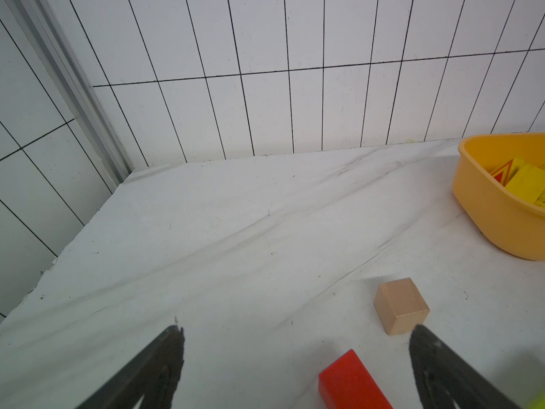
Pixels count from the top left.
Prompt: What is the depth value of the spot at pixel (473, 214)?
Response: 0.25 meters

Prompt: Range to the red block located at (351, 382)?
Response: 0.14 meters

Prompt: Which has the larger distance to the camera, the spot at pixel (521, 368) or the spot at pixel (283, 182)?
Response: the spot at pixel (283, 182)

Prompt: closer one? the spot at pixel (146, 218) / the spot at pixel (204, 311)
Response: the spot at pixel (204, 311)

Prompt: depth from camera for the spot at pixel (153, 73)
Response: 0.38 meters

Prompt: What's the camera depth reading for the spot at pixel (379, 76)?
Response: 0.37 meters

Prompt: The spot at pixel (283, 182) is how far from the red block located at (351, 382)?
Response: 0.26 meters

